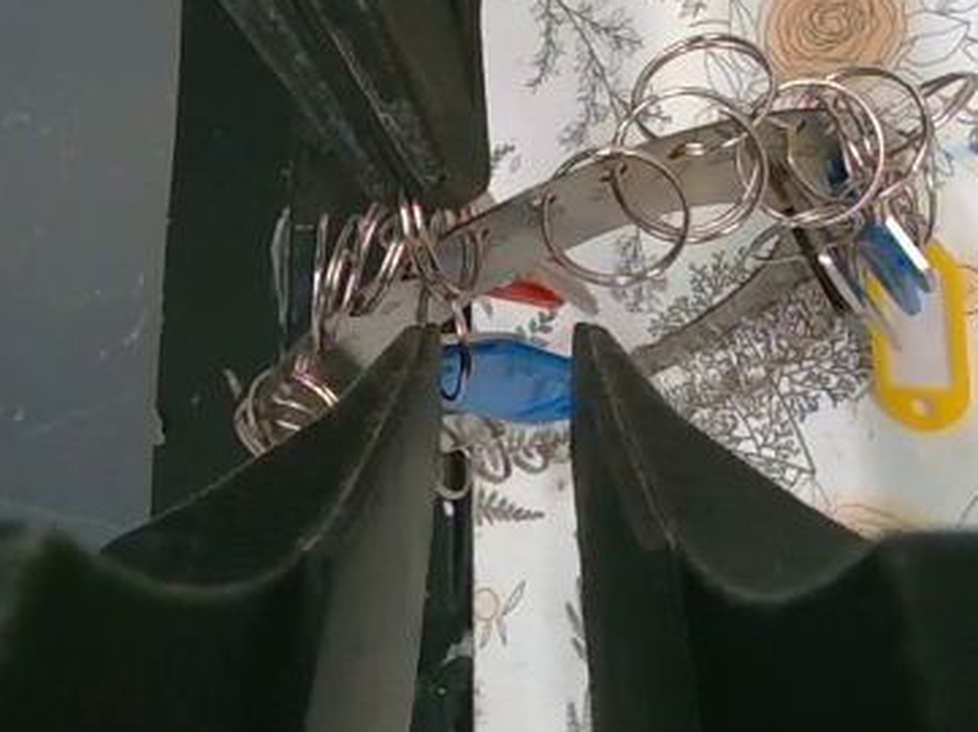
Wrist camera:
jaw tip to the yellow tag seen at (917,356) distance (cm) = 15.4
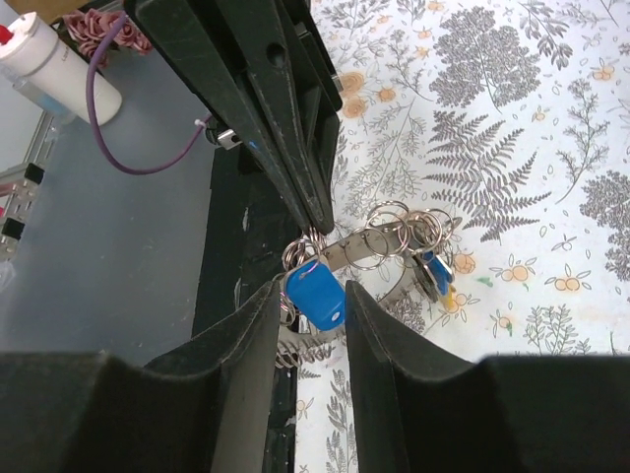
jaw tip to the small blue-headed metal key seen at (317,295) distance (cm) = 2.4
